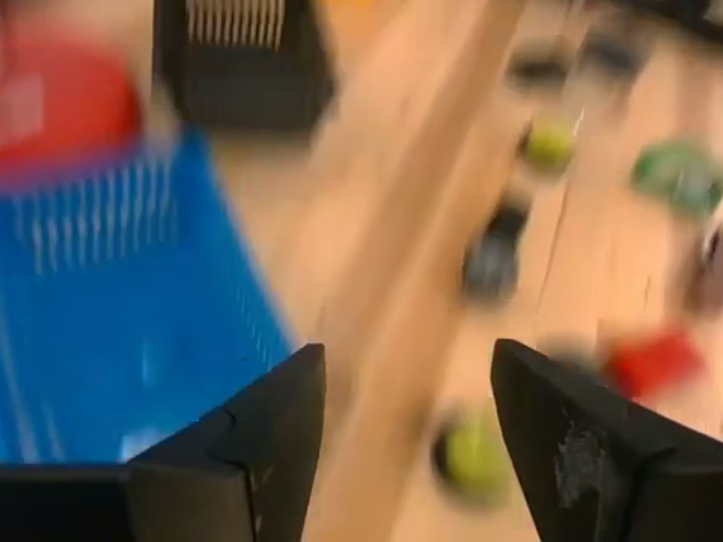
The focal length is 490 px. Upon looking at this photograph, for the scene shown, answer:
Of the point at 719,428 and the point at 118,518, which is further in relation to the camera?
the point at 719,428

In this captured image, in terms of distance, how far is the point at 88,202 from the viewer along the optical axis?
25.5 centimetres

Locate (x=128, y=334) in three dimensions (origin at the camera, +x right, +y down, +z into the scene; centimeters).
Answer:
(-11.8, 3.3, 24.9)

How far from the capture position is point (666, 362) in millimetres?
296

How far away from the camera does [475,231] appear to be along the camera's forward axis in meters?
0.335

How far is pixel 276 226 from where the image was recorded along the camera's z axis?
0.303 meters

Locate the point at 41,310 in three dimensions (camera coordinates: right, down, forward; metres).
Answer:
(-0.159, 0.020, 0.243)

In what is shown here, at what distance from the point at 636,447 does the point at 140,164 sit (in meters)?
0.258

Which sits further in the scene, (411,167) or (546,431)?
(411,167)

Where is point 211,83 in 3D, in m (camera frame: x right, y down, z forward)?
(-0.105, -0.131, 0.344)

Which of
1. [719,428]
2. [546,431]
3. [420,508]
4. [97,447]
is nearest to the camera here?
[546,431]

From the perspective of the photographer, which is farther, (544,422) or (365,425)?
(365,425)

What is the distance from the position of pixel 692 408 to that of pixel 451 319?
166 mm

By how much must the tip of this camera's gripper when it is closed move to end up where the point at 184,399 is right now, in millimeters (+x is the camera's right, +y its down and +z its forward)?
(-99, 43, 129)

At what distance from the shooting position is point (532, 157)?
0.385 meters

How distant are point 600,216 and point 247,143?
0.266 metres

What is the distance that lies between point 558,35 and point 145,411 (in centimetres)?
49.5

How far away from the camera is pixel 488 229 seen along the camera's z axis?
12.67 inches

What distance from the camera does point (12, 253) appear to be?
240mm

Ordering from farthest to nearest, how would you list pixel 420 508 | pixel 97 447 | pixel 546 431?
pixel 420 508 > pixel 97 447 > pixel 546 431

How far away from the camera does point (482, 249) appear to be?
1.003 feet

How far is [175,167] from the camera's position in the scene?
0.265 meters

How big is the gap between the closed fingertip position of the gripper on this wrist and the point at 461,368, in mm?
183

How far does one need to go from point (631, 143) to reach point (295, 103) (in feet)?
0.983

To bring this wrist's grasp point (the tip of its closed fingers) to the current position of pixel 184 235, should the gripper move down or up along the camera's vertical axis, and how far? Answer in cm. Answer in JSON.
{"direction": "up", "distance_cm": 4.1}

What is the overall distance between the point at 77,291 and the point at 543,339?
0.880 ft

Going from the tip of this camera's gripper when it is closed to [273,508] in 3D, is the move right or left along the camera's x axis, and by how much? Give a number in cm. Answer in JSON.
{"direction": "left", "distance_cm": 2.4}
